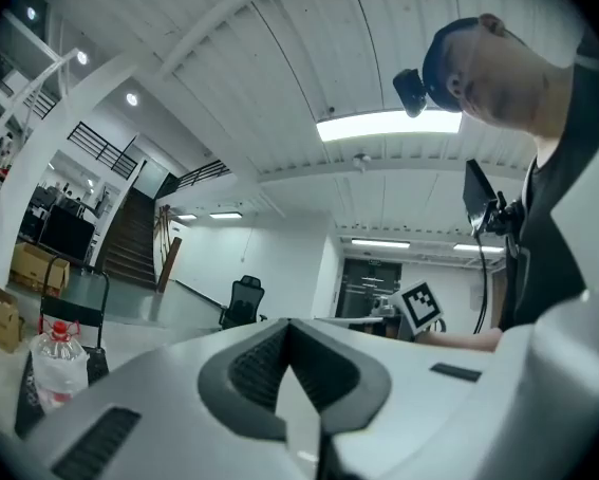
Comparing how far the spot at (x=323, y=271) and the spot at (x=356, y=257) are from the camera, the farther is the spot at (x=356, y=257).
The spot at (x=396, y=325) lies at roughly 0.2 m from the camera.
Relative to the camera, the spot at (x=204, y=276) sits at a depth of 4.0 m.
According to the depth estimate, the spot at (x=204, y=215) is 5.1 m from the camera.
